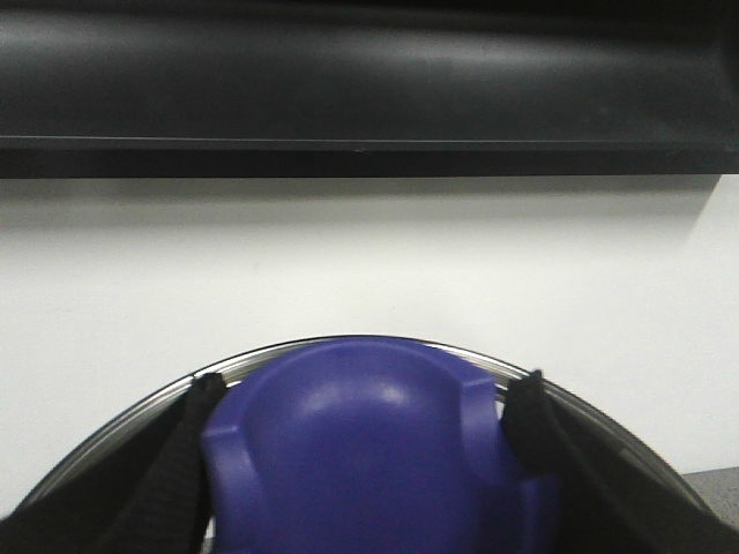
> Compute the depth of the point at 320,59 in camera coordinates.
Approximately 34.4 cm.
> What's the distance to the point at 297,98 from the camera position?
Depth: 33.7 cm.
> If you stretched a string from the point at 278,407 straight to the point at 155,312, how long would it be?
That's roughly 32.7 cm.
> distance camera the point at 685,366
Maybe 50.7 cm.
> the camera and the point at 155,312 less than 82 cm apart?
Yes.
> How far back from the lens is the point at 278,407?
10.0 cm or so.
